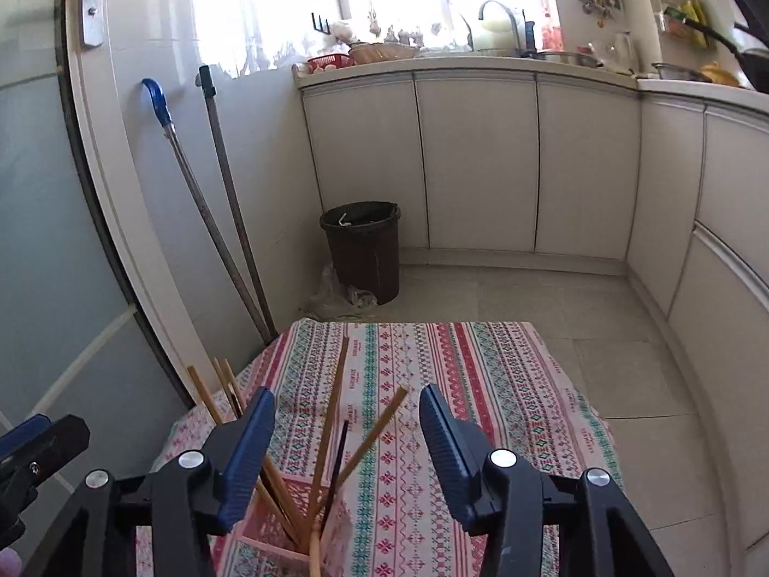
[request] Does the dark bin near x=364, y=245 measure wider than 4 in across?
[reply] yes
